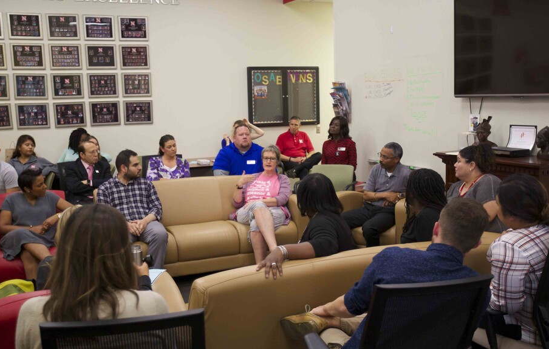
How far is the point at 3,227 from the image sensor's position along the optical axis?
4.21 metres

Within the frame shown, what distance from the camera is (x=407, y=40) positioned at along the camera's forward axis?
5817 millimetres

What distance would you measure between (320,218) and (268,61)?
5.73 m

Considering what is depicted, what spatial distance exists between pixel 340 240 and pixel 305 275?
22.5 inches

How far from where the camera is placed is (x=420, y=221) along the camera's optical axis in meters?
3.16

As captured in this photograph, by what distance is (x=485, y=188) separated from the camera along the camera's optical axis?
3622mm

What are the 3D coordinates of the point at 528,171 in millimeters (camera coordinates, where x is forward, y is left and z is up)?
(4070, -1950, 21)

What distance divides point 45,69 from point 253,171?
3.24 meters

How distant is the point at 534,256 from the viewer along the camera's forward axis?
2.27 meters

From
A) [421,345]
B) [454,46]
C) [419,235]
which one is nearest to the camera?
[421,345]

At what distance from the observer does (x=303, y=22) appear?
842 centimetres

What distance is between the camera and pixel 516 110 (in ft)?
15.4

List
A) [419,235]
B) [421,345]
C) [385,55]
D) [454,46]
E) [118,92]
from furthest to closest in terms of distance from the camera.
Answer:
1. [118,92]
2. [385,55]
3. [454,46]
4. [419,235]
5. [421,345]

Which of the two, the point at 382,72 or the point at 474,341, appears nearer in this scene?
the point at 474,341

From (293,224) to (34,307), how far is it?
3394 millimetres

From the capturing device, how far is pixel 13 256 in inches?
161

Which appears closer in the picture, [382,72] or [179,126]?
[382,72]

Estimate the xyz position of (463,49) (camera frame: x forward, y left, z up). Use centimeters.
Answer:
(508, -182, 120)

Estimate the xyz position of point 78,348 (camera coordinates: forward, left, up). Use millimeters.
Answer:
(1364, 519, -459)

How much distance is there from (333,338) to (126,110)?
590 centimetres

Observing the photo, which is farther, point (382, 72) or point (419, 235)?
point (382, 72)

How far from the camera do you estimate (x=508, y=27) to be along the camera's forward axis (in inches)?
182

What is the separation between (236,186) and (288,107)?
137 inches
